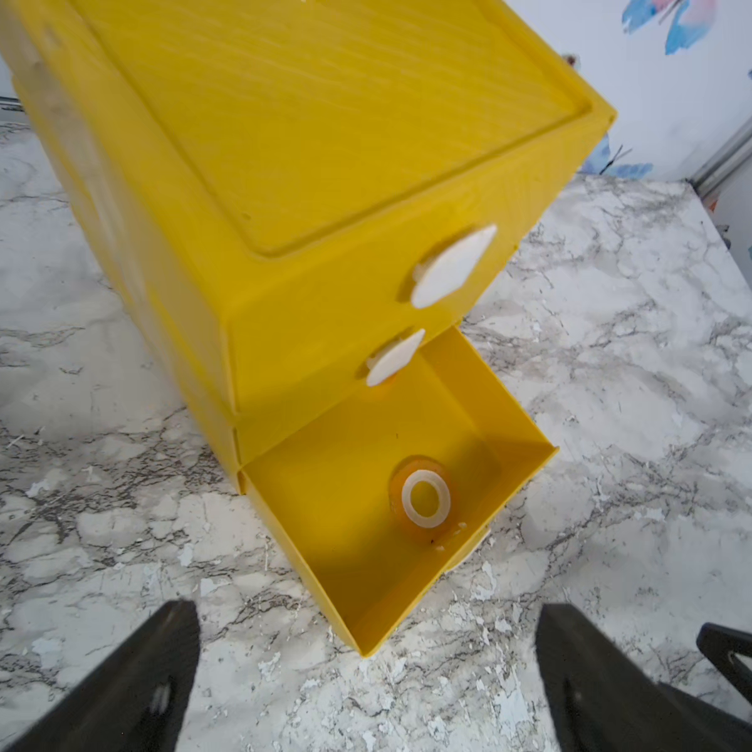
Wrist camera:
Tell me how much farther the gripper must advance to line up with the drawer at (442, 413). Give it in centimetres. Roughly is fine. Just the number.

24

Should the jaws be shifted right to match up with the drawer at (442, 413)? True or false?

true

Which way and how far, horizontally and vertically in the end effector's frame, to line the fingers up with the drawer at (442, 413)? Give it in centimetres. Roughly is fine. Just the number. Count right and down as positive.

(6, 9)

